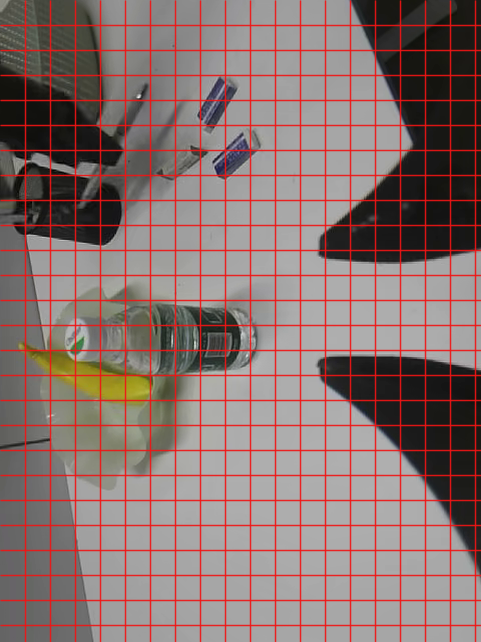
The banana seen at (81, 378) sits 567 millimeters from the camera.
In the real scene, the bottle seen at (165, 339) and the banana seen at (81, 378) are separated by 228 millimeters, point to point.
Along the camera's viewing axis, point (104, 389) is 550 millimeters out.
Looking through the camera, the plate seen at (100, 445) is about 581 millimeters away.
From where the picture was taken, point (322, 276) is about 410 millimeters away.
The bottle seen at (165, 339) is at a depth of 379 millimeters.
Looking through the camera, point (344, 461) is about 391 millimeters away.
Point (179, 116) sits 538 millimeters from the camera.
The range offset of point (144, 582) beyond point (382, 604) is 187 millimeters.
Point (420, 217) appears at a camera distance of 76 millimeters.
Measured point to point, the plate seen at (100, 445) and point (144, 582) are 157 millimeters apart.
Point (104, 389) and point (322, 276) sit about 280 millimeters from each other.
